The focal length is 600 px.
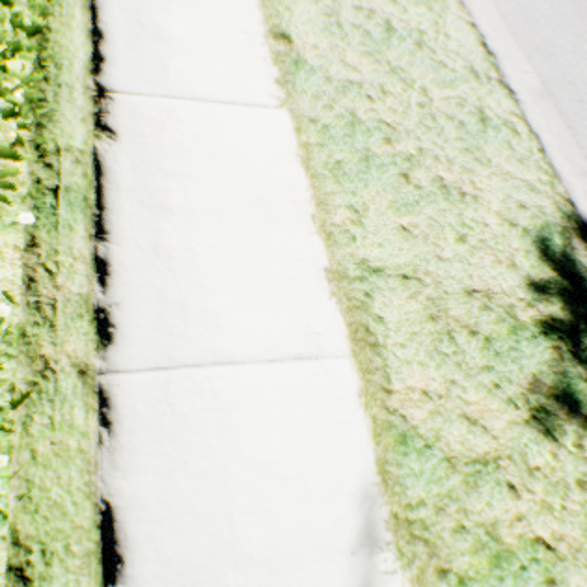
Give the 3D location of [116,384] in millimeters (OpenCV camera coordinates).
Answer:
(-756, 389, 2550)

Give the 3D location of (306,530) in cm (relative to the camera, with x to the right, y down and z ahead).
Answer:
(5, 96, 244)

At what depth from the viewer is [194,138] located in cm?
346

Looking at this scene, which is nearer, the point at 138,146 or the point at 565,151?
the point at 138,146

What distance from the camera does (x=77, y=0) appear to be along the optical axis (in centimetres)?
382

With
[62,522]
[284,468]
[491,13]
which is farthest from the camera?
[491,13]

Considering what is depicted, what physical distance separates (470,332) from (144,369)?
1729 millimetres

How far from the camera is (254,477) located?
8.20 feet

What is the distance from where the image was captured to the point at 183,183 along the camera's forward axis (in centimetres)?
325

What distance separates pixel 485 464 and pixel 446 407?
0.32 meters

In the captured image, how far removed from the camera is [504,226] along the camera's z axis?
12.4 ft

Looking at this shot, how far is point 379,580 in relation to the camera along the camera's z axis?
2.41 meters

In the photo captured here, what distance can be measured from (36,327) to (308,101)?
89.4 inches

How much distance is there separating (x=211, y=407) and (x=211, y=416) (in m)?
0.04

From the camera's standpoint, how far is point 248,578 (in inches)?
90.1

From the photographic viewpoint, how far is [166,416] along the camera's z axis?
254cm

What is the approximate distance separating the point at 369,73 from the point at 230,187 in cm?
164

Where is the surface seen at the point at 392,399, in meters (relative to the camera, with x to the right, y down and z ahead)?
(0.47, 0.51, 2.87)

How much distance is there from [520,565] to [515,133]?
3020mm

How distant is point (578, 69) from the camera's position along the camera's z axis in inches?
213

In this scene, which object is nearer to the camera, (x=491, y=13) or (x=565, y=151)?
(x=565, y=151)

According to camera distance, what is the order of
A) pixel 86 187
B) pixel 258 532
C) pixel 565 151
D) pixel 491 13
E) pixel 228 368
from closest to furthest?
pixel 258 532 < pixel 228 368 < pixel 86 187 < pixel 565 151 < pixel 491 13

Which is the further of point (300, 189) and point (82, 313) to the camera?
point (300, 189)
